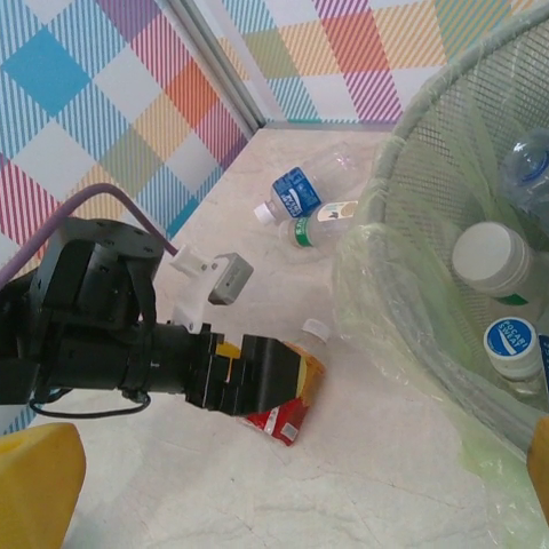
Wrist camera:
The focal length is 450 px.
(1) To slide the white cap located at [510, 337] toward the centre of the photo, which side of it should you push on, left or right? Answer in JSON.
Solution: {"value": "right"}
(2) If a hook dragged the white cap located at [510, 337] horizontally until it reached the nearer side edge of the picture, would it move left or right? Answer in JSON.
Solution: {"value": "right"}
